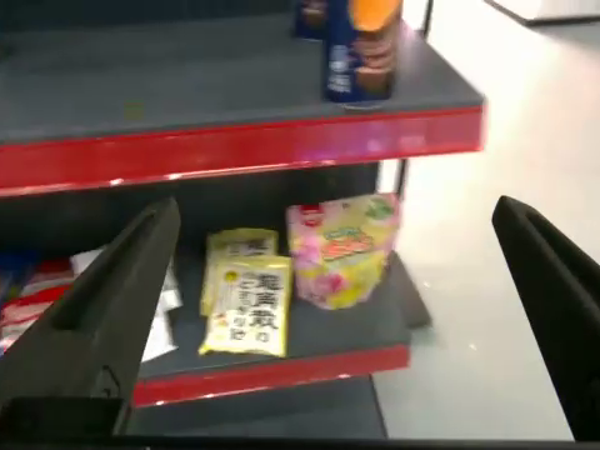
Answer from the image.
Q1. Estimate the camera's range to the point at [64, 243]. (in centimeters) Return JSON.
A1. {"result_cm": 80.0}

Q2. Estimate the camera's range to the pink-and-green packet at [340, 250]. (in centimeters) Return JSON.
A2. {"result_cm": 63.4}

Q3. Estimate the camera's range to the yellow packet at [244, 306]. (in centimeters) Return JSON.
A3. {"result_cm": 68.6}

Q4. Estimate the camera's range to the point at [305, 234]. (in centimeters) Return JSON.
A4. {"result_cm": 61.1}

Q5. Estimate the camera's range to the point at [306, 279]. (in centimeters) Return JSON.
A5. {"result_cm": 67.1}

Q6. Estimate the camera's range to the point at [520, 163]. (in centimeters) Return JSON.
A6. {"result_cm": 195.3}

